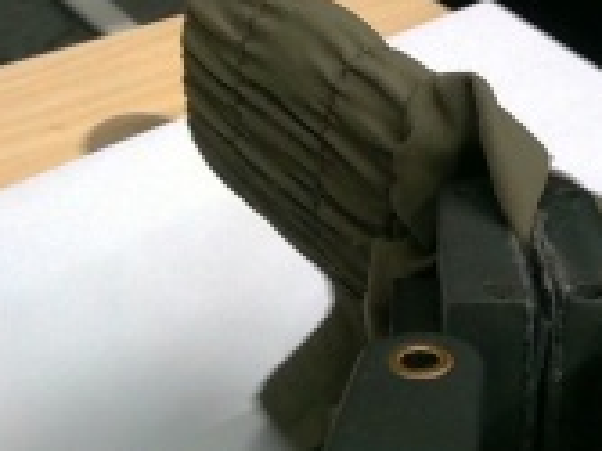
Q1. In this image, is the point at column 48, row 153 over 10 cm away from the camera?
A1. Yes.

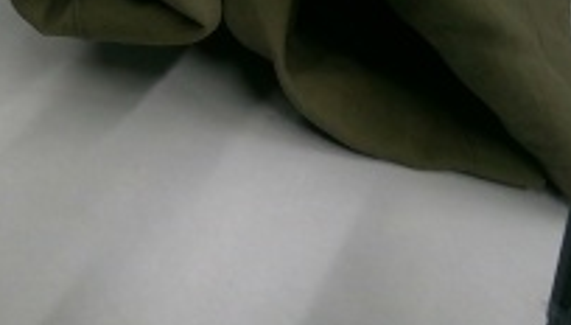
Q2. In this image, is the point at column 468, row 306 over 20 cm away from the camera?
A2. No.

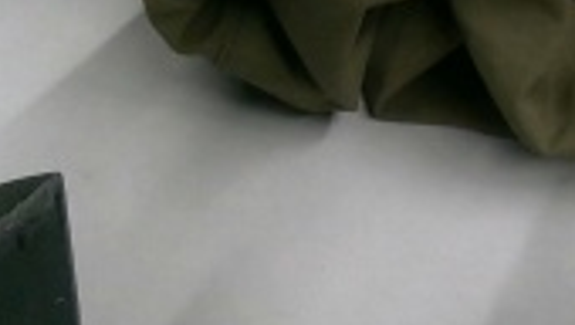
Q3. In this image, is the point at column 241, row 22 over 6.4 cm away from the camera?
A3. Yes.

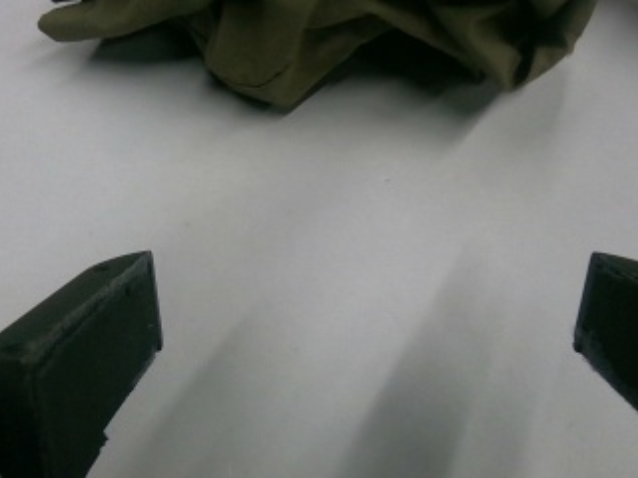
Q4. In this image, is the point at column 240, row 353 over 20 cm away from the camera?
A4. No.

